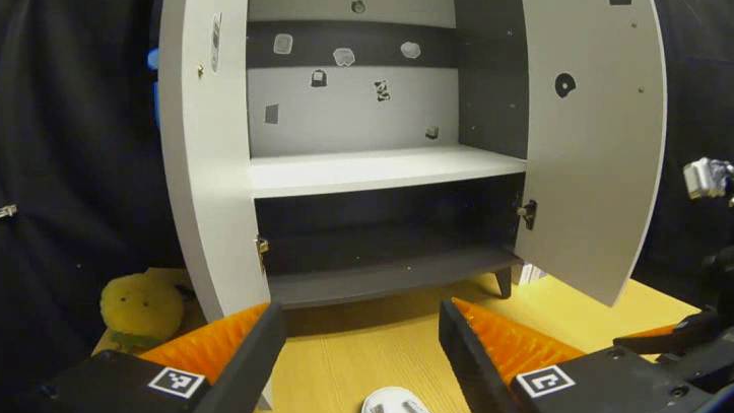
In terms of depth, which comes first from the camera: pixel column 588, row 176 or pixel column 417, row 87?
pixel column 588, row 176

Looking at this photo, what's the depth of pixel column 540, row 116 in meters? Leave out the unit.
0.455

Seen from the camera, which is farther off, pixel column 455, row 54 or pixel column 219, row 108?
pixel column 455, row 54

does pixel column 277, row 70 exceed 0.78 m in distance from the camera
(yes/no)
No

